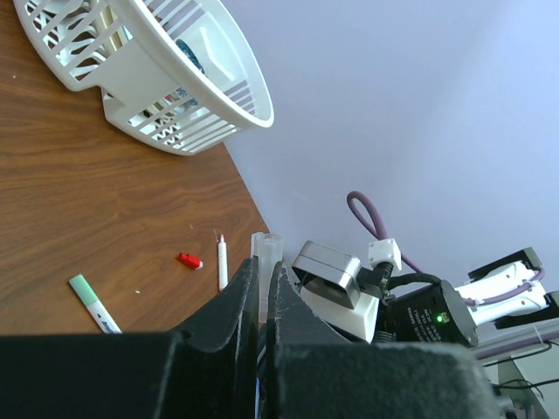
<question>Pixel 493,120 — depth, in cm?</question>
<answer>67.6 cm</answer>
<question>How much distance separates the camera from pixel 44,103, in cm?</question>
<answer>38.6 cm</answer>
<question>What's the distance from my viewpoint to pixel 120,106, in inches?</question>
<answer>17.4 in</answer>
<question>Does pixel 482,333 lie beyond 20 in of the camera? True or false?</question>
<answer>true</answer>
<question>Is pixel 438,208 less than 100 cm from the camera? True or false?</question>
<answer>true</answer>
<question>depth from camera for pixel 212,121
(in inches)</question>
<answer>19.9 in</answer>
